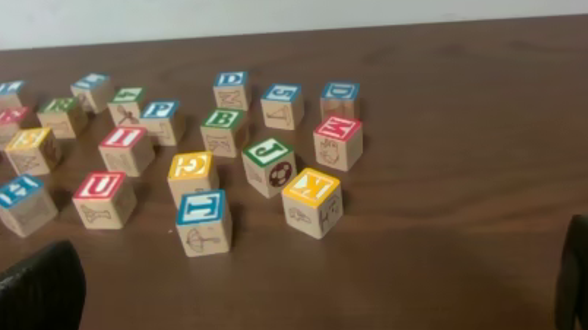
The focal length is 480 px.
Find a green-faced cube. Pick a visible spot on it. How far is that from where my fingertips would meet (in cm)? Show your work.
Where the fingertips would meet: pixel (307, 272), depth ≈ 9.5 cm
Green-faced cube: pixel (269, 158), depth ≈ 35.2 cm
Ahead = object depth - fingertip depth = 35.2 - 9.5 = 25.7 cm
Right of the fingertips ≈ -2.8 cm
Down from the fingertips ≈ 1.0 cm
Total distance = sqrt(ahead^2 + right^2 + down^2) = sqrt(25.7^2 + (-2.8)^2 + 1.0^2) = 25.9 cm
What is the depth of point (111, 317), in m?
0.28
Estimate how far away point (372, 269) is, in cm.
29.5
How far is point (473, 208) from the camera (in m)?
0.33
